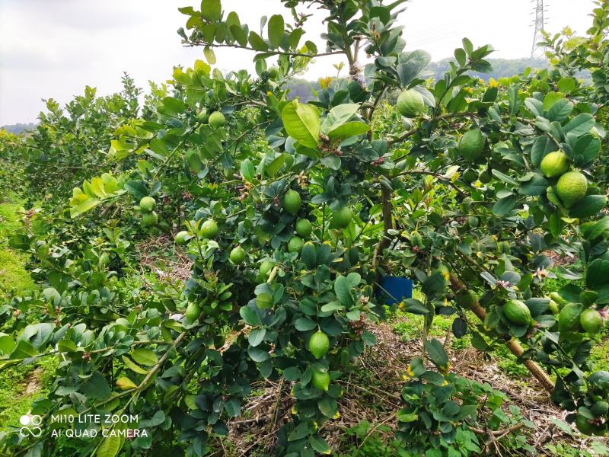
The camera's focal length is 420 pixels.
[INFO] the green lemon at <572, 187> breadth: 0.050 m
[INFO] the green leaf at <301, 123> grip opening: 0.063 m
[INFO] true distance the tree branch at <264, 52> to the green leaf at <301, 123>: 0.490 m
